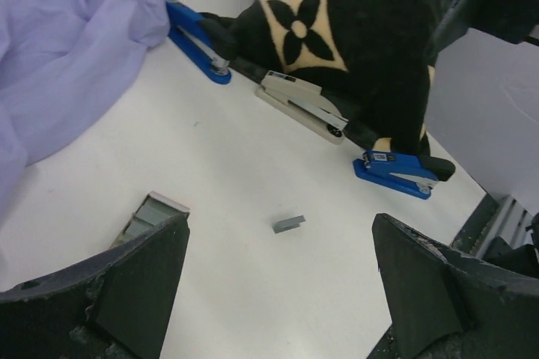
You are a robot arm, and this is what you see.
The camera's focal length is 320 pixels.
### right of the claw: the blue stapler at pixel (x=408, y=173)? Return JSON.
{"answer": true}

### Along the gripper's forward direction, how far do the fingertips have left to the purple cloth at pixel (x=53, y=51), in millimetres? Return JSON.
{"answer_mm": 222}

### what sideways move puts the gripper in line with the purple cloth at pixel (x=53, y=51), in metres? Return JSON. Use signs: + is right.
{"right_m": -0.226}

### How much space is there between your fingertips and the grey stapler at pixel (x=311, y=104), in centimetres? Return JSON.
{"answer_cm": 34.9}

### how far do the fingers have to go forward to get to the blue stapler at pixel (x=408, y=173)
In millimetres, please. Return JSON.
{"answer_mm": 231}

